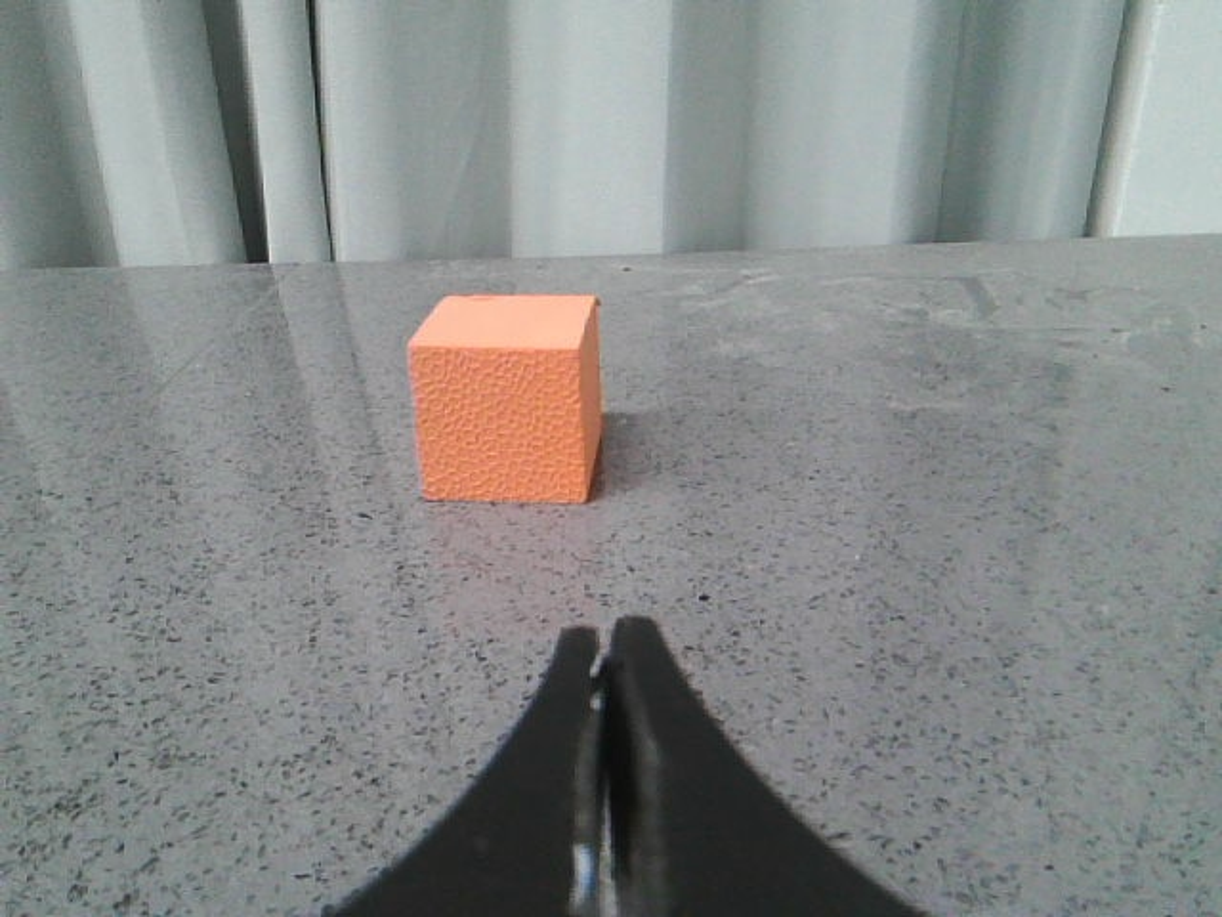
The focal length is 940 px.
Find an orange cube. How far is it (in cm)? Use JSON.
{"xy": [506, 390], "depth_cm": 31.7}
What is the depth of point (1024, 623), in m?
0.266
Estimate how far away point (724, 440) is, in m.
0.381
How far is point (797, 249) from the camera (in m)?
0.656
